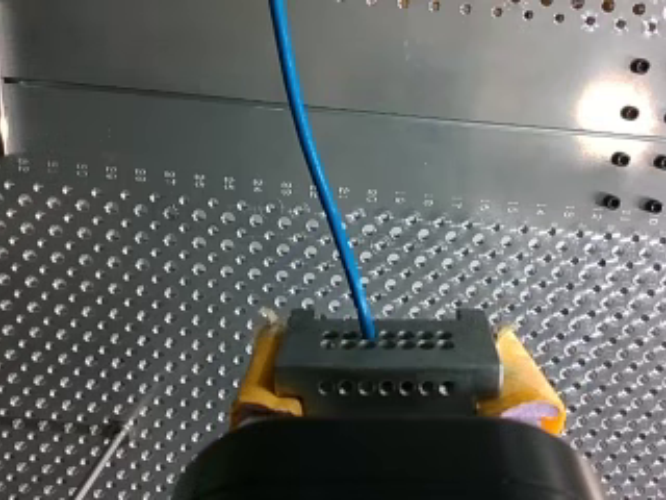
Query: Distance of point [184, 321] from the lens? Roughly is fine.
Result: about 47 centimetres
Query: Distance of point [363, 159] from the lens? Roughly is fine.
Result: about 43 centimetres
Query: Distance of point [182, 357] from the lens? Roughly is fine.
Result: about 48 centimetres
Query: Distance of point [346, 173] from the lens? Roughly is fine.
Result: about 43 centimetres
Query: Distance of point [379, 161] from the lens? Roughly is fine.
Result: about 43 centimetres
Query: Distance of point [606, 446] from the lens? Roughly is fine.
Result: about 48 centimetres
